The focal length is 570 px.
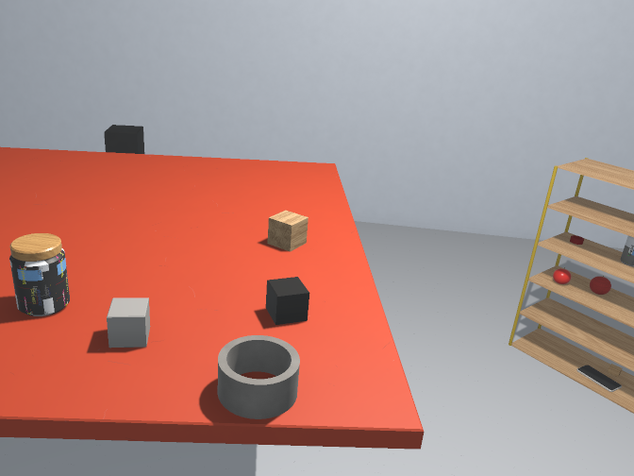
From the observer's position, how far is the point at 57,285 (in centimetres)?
77.8

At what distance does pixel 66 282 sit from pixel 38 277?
0.050m

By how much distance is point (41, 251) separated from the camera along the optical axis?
749 millimetres

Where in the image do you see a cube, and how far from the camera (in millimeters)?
(287,230), 1033 millimeters

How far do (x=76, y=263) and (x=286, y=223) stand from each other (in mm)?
367

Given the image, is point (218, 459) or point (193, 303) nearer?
point (193, 303)

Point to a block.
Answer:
(287, 300)

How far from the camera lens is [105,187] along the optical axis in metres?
1.277

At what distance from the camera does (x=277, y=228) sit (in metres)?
1.043

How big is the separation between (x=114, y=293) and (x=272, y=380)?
0.357 m

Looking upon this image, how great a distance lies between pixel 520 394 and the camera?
220.3 centimetres

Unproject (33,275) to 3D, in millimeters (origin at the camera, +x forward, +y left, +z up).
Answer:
(752, 386, -51)

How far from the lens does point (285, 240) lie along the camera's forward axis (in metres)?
1.042

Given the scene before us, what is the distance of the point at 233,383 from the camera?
627mm

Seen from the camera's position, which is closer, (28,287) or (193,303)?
(28,287)

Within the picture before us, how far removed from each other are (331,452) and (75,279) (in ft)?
3.995

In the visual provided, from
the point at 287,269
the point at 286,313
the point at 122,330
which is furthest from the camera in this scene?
the point at 287,269

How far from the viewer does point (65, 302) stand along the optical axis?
0.802 metres

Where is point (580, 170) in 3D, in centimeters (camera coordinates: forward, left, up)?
(215.4, -96.9, 24.9)
